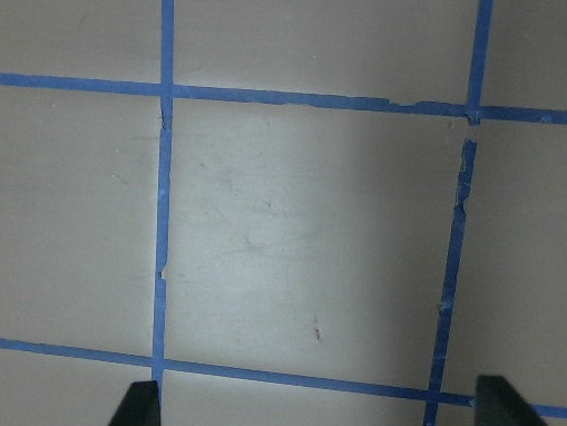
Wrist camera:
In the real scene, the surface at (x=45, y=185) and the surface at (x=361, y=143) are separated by 10.6 inches, point to point.
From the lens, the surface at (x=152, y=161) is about 16.7 inches away.
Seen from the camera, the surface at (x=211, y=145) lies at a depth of 16.4 inches.
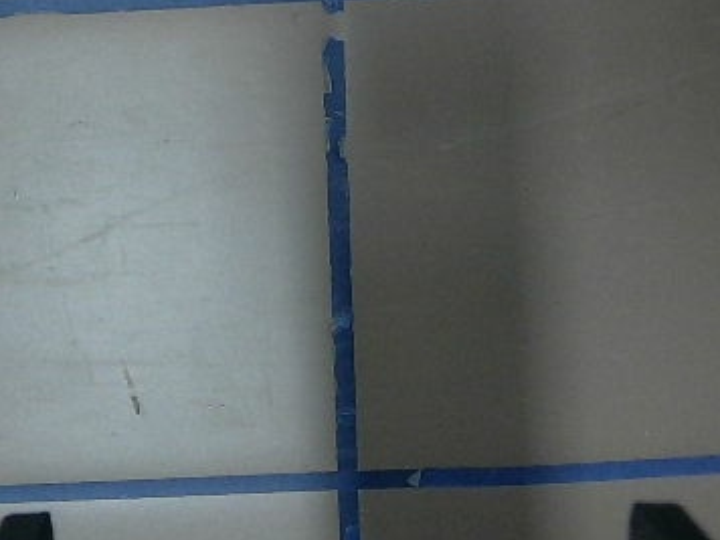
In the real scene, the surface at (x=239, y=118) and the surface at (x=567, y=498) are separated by 9.8 inches, point to point.
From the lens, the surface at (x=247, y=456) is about 18.5 inches away.
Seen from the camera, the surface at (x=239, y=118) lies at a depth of 16.7 inches.
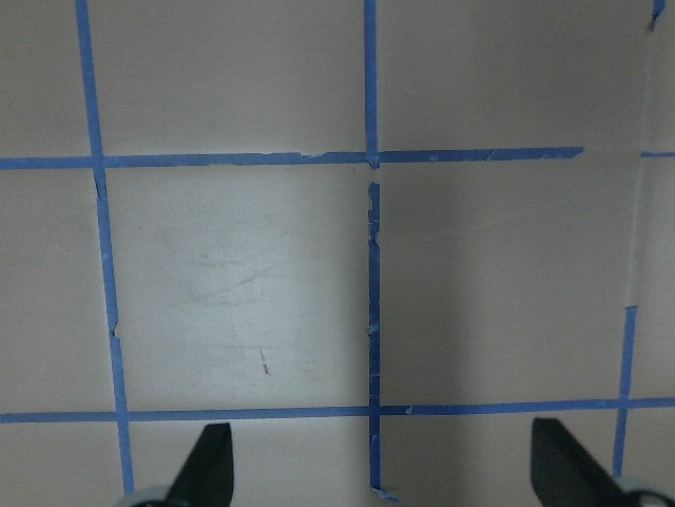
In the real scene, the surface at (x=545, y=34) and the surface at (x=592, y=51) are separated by 1.7 inches, point to point.
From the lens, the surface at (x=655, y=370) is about 18.4 inches away.
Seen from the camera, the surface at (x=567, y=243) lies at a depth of 17.5 inches.
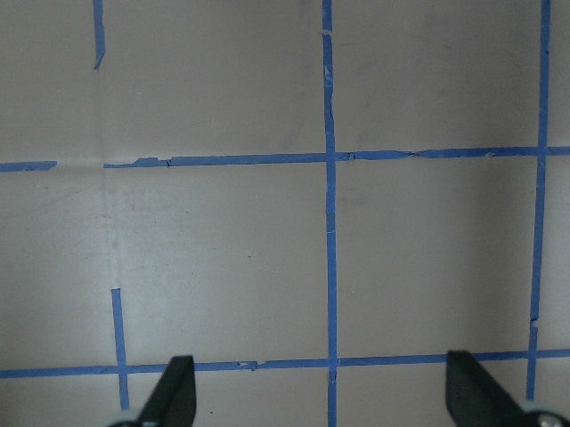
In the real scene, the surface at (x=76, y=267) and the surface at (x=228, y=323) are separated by 7.2 inches, point to point.
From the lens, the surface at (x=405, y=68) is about 17.8 inches away.
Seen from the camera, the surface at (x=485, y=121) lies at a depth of 18.1 inches.
